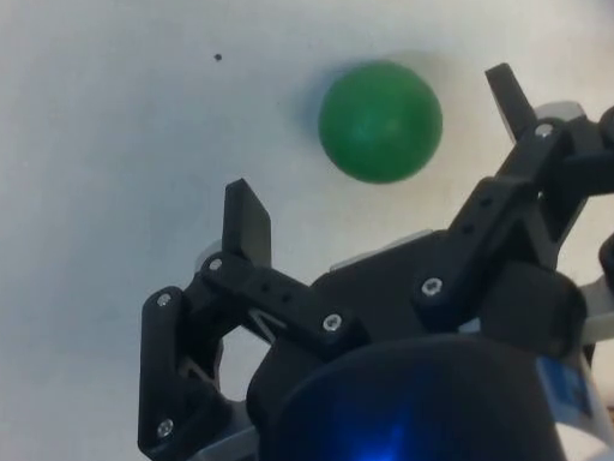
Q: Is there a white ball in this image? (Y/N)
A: N
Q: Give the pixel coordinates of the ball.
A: (381, 120)
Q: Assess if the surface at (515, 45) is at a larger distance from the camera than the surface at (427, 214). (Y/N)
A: N
